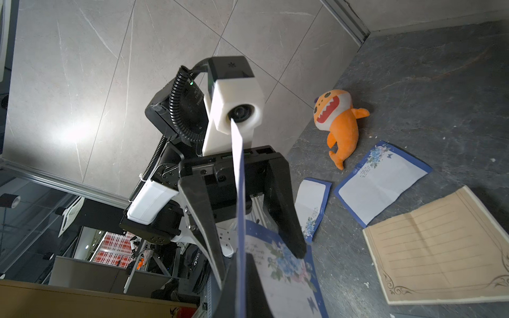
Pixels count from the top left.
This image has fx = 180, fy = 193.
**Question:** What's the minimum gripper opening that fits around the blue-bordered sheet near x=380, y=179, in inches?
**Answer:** 4.6 in

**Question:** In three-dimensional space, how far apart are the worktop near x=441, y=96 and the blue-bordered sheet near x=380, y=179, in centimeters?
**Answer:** 19.4 cm

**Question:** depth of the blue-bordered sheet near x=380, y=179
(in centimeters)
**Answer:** 40.9 cm

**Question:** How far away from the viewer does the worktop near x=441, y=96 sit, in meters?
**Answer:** 0.370 m

